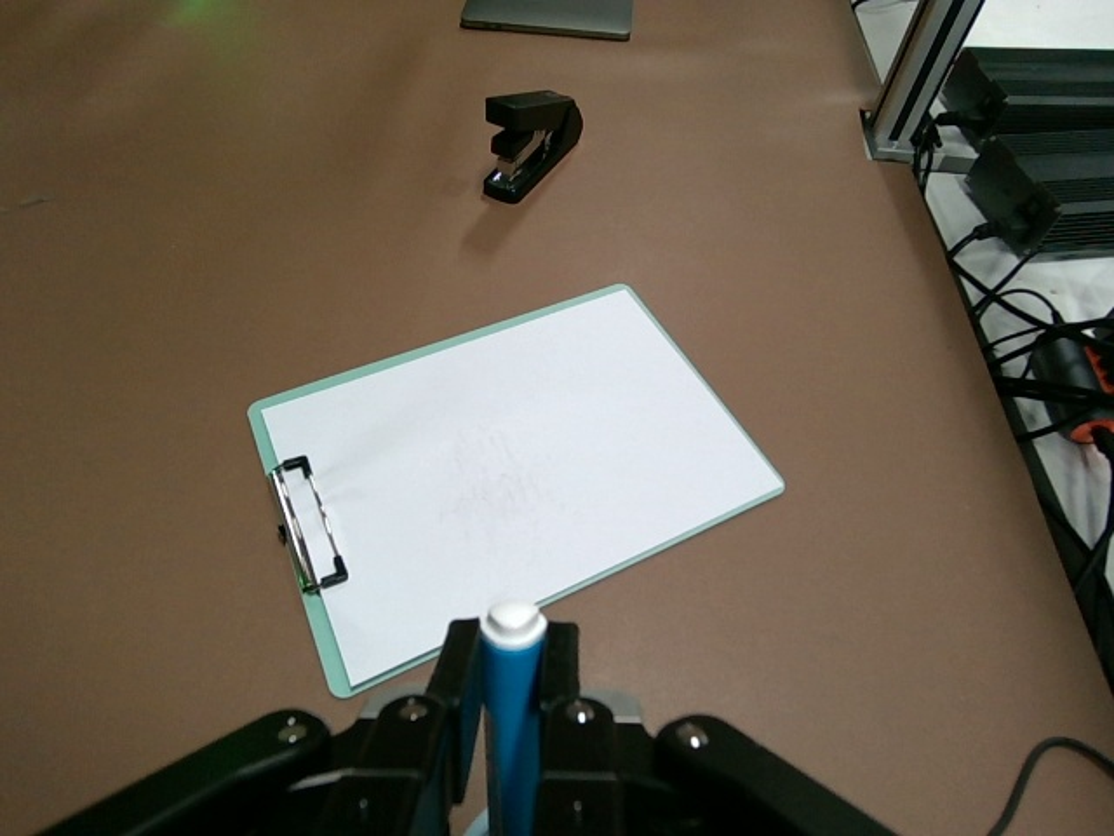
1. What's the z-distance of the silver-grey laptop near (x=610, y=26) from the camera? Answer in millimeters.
About 830 millimeters from the camera.
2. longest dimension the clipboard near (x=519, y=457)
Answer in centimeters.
It measures roughly 30.8 centimeters.
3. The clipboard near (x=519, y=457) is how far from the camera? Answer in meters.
Roughly 0.456 meters from the viewpoint.
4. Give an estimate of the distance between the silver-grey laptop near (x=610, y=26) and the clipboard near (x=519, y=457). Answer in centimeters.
My estimate is 64.2 centimeters.
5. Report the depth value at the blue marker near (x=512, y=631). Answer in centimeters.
15.3 centimeters from the camera.
